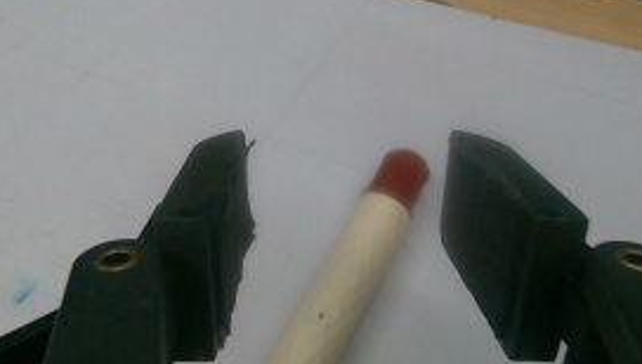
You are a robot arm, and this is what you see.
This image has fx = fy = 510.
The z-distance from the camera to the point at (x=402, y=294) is 0.206 m.
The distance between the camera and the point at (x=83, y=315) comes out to 0.060 m.
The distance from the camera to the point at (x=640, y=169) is 0.247 m.
